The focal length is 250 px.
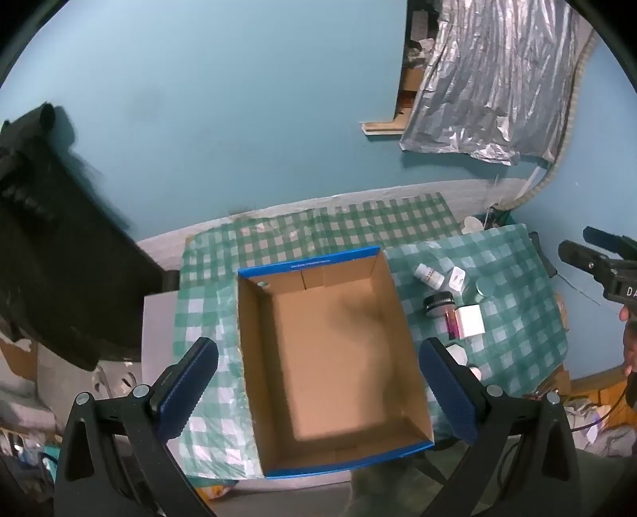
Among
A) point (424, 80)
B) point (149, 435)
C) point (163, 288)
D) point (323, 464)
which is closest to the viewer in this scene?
point (149, 435)

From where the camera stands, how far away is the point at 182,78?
1.267 ft

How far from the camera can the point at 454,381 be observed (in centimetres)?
7.3

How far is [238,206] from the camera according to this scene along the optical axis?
871 millimetres

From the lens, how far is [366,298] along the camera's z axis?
1.421ft

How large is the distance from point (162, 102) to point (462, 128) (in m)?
0.927

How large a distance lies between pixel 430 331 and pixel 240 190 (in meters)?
0.736

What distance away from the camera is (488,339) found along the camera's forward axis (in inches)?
14.71

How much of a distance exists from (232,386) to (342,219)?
71.6 centimetres

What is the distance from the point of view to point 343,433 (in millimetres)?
323

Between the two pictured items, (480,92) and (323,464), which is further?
(480,92)

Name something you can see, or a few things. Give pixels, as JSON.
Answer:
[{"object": "black bag", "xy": [60, 259]}]

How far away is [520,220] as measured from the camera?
3.533ft

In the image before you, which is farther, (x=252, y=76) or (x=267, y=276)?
(x=252, y=76)

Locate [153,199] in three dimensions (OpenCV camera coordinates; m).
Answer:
(-0.587, -0.247, 0.709)

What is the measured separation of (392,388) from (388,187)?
2.608ft

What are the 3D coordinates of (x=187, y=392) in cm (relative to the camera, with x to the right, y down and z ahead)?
(-4.9, 4.7, 7.4)

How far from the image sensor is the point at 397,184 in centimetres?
92.1
